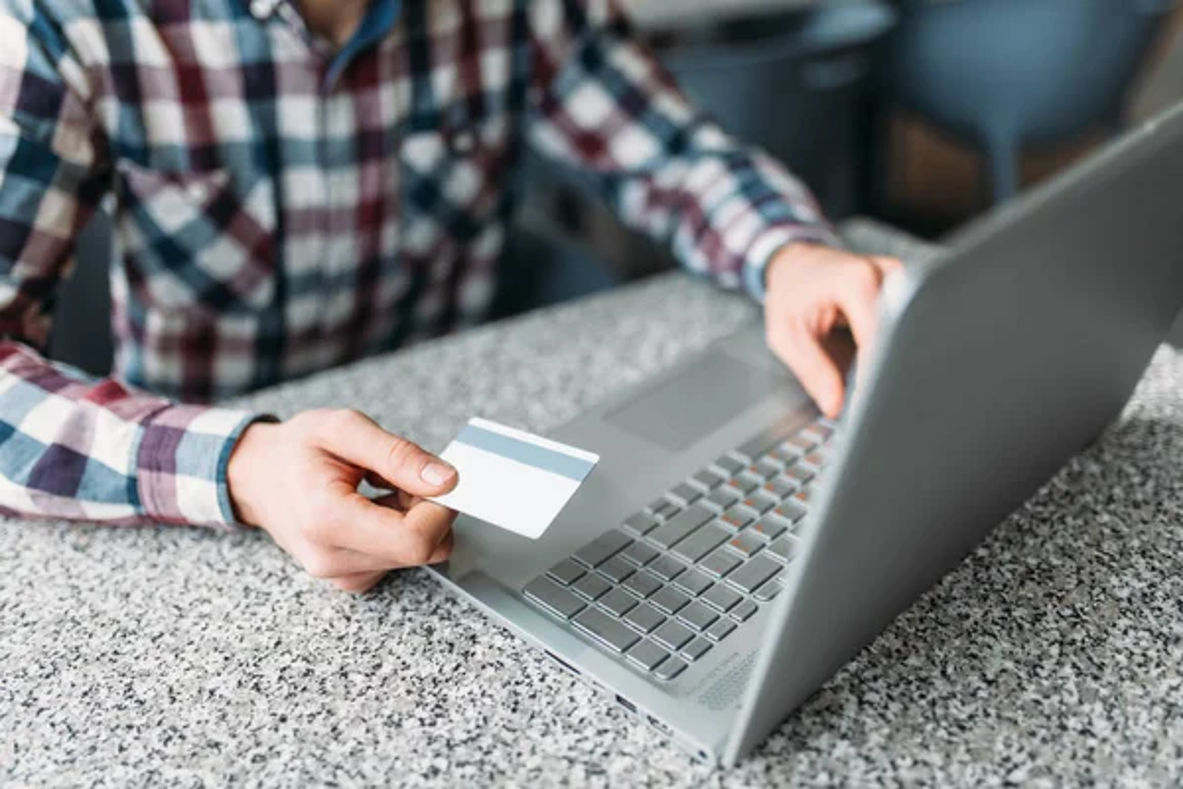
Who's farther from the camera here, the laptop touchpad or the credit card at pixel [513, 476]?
laptop touchpad
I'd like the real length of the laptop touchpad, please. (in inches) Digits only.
4.7
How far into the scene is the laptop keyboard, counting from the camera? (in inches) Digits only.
36.2
